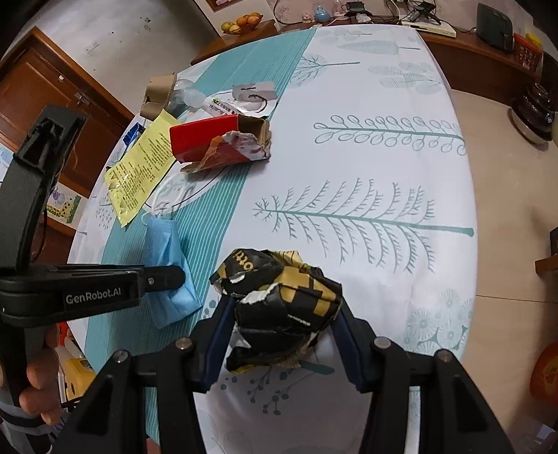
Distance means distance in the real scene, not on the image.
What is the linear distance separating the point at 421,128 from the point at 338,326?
0.167 metres

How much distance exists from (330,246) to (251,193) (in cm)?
8.0

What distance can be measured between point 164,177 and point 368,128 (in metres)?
0.233

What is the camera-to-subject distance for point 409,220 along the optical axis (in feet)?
0.416

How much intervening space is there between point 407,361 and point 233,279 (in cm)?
8.9

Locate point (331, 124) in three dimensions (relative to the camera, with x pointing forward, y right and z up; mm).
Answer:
(181, 46, 92)

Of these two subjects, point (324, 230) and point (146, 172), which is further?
point (146, 172)

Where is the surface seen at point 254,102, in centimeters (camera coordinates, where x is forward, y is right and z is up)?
(23.5, -2.9, 14.8)

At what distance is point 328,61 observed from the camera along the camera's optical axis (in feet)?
0.747

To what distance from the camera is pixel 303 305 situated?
0.306 feet

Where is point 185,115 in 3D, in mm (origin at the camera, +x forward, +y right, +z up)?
(300, -147, 178)

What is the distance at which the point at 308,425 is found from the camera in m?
0.099

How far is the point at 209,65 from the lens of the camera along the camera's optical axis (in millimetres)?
376

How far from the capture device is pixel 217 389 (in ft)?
0.423

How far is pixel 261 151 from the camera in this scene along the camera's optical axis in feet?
0.583

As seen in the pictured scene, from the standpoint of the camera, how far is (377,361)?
0.217ft

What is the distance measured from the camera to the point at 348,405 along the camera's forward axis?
9.7 cm

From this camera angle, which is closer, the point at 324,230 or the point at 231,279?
the point at 231,279

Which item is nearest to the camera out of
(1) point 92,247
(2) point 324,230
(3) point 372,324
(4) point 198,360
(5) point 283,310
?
(4) point 198,360

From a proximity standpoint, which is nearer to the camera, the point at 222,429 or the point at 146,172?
the point at 222,429

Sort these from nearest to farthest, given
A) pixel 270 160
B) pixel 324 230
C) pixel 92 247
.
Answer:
pixel 324 230
pixel 270 160
pixel 92 247

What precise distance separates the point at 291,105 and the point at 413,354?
23.2 centimetres

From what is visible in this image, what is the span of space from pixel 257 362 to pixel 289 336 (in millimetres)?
26
